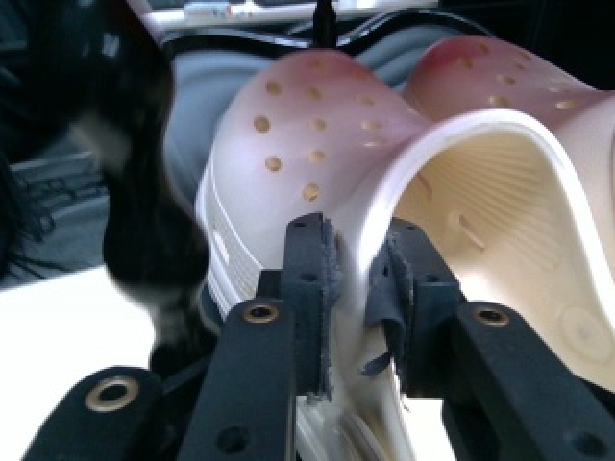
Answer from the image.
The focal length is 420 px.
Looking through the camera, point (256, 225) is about 0.146 metres away.
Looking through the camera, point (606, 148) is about 0.109 metres away.
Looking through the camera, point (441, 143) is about 0.099 metres away.
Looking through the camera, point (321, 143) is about 0.158 metres away.
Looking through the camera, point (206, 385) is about 0.056 metres away.
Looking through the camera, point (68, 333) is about 0.364 metres away.
